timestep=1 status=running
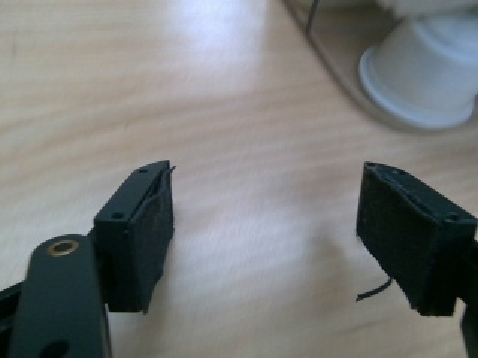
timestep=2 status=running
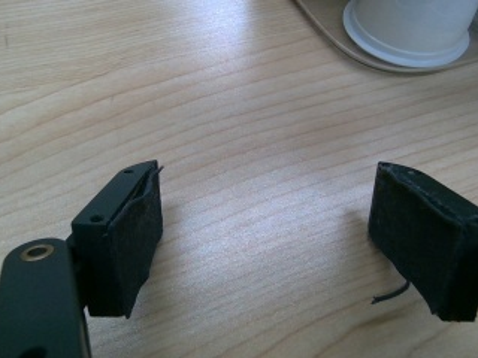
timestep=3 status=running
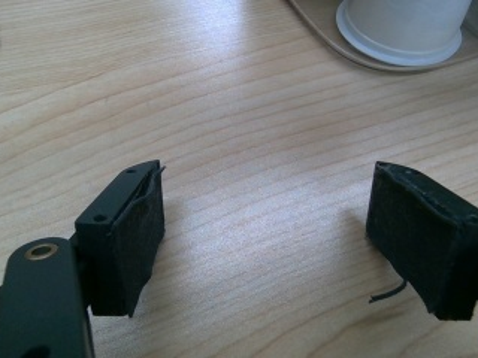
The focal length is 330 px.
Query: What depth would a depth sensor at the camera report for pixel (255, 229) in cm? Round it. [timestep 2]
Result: 10cm
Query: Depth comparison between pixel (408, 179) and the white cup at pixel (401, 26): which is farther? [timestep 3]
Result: the white cup at pixel (401, 26)
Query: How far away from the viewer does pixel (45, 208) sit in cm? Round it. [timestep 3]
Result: 11cm
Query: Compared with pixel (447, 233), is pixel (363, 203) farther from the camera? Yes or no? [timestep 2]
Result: yes
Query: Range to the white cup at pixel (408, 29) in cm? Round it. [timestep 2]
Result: 13cm
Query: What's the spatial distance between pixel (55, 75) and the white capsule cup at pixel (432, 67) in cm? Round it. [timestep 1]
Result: 15cm
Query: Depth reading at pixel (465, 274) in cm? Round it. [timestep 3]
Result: 6cm
